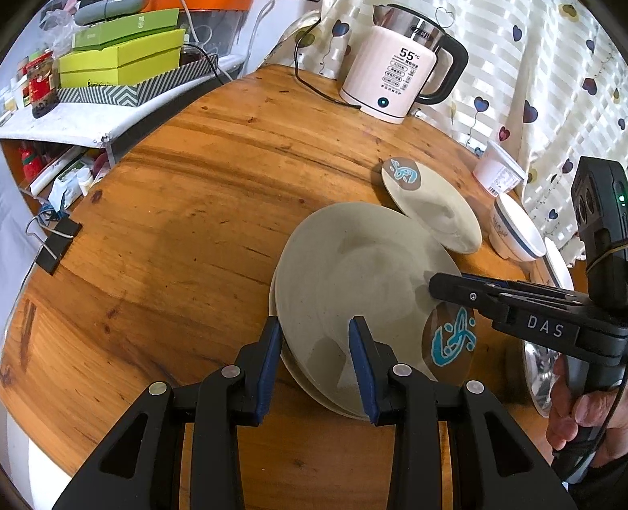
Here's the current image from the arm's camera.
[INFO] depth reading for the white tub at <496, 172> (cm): 37.0
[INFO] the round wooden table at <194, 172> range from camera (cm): 19.7
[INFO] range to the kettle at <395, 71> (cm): 32.6
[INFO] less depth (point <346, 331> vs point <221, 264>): point <346, 331>
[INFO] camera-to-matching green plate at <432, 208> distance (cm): 26.7
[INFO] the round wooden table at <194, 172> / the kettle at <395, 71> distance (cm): 37.2
